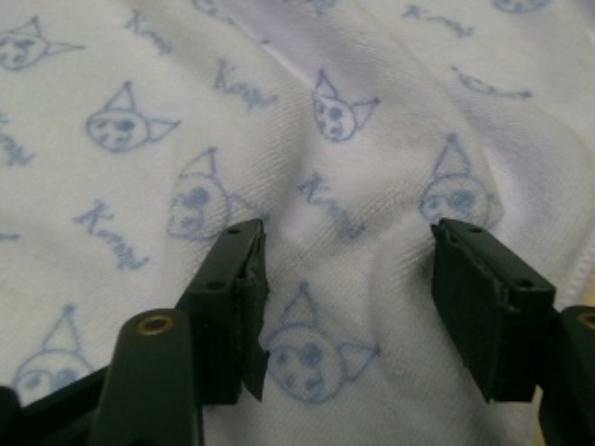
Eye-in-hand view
Query: Give a pixel on the towel, and its distance along the optical axis in centimetres.
Result: [155, 121], 12 cm
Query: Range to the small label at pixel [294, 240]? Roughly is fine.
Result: This image doesn't seem to have a small label in it.
Query: Tell me the distance between the camera and pixel [588, 101]. Roughly is fine.
Result: roughly 13 cm
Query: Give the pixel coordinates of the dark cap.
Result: I don't see any dark cap in this image.
